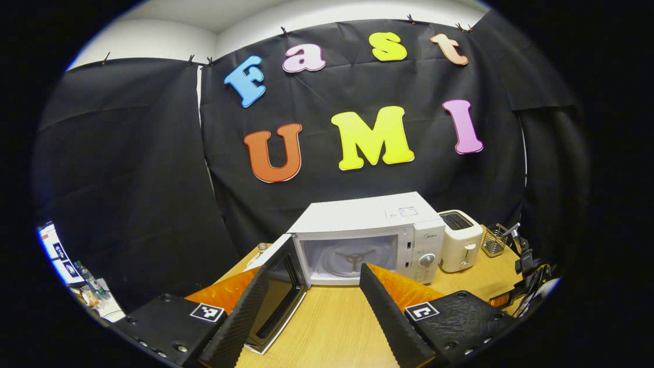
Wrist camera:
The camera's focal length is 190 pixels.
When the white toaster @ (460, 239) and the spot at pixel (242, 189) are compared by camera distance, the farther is the spot at pixel (242, 189).
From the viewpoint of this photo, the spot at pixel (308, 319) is 36.6 centimetres away.
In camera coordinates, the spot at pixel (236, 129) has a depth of 84.3 centimetres.
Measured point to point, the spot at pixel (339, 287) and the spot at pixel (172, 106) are 119.2 centimetres apart.
